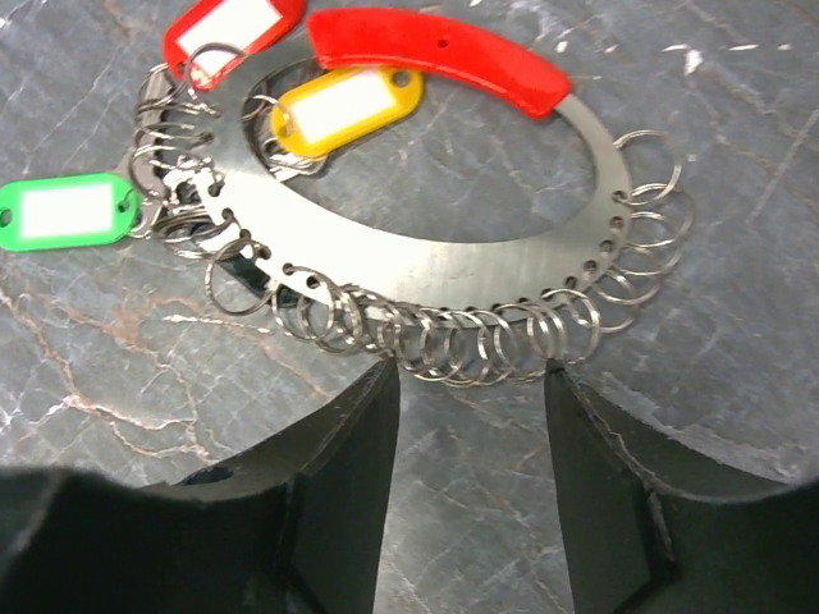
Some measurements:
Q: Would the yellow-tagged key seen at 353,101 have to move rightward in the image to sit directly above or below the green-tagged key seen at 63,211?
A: No
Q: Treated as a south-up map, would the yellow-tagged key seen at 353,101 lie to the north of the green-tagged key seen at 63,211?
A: No
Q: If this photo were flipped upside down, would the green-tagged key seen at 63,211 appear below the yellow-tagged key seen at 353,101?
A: No
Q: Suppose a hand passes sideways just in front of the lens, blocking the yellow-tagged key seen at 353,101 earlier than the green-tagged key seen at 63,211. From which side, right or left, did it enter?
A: Right
